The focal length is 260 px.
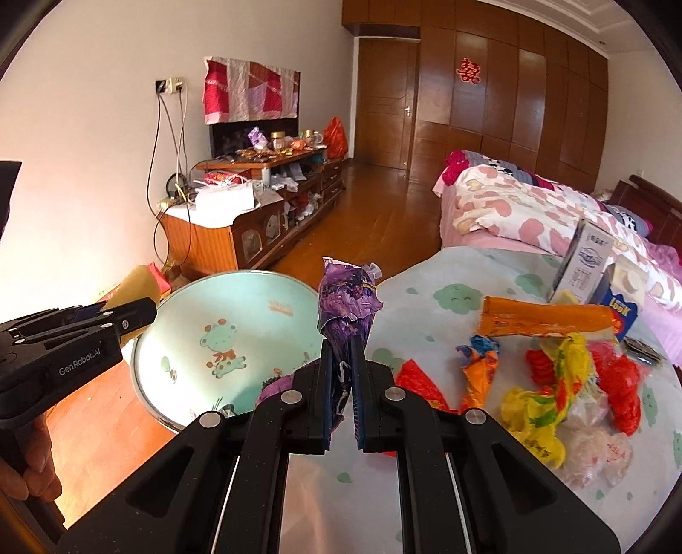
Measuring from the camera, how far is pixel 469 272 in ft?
1.025

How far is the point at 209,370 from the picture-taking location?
0.343 metres

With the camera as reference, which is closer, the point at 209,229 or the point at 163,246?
the point at 209,229

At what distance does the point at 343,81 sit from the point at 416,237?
2.598 metres

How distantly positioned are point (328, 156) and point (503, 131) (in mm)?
2231

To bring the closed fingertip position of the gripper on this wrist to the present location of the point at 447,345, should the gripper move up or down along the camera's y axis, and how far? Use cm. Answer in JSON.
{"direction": "down", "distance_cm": 2.3}

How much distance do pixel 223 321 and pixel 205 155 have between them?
126.5 cm

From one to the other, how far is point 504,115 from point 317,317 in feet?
11.026

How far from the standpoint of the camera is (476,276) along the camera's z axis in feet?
1.000

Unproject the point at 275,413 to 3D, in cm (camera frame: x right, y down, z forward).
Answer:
(-1.8, 3.9, 6.7)

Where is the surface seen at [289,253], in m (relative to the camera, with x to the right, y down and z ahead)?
(-0.274, -0.148, 1.493)

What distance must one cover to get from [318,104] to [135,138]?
214.2cm

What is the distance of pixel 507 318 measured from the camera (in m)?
0.212

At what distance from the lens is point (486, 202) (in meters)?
0.817

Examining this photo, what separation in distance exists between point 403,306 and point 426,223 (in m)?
1.912

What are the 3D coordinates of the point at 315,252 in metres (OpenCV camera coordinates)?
(-0.128, -0.153, 1.511)

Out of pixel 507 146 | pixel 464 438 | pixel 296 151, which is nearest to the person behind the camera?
pixel 464 438

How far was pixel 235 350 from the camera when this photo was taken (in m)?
0.370

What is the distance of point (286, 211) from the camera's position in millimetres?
1457

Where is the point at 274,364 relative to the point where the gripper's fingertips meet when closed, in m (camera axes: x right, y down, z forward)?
(-0.102, 0.099, 0.269)

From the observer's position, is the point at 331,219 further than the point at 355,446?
Yes

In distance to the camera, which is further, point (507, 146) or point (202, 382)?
point (507, 146)

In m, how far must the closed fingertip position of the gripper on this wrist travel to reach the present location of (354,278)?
0.045

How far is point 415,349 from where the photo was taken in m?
0.214

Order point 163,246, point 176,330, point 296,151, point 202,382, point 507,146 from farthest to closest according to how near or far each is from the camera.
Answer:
point 507,146 → point 296,151 → point 163,246 → point 202,382 → point 176,330

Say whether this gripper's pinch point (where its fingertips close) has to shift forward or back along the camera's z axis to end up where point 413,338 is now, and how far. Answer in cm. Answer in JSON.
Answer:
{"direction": "forward", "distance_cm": 9.6}

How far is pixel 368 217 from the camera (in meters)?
1.987
